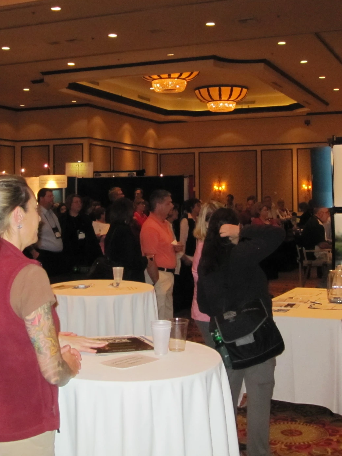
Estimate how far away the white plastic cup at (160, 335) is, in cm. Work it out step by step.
Edges: (161, 319), (161, 355)
Physical span ≈ 14.1 cm
Span in the image = 355 - 319 = 36 px
Focal length ≈ 630 px
Distance from the camera = focal length × physical span / span in the image = 630 × 14.1 / 36 = 246.8 cm
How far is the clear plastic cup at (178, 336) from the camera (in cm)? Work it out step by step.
Edges: (180, 317), (177, 351)
Physical span ≈ 14.1 cm
Span in the image = √((180 - 177)² + (351 - 317)²) = 34 px
Distance from the camera = focal length × physical span / span in the image = 630 × 14.1 / 34 = 261.3 cm
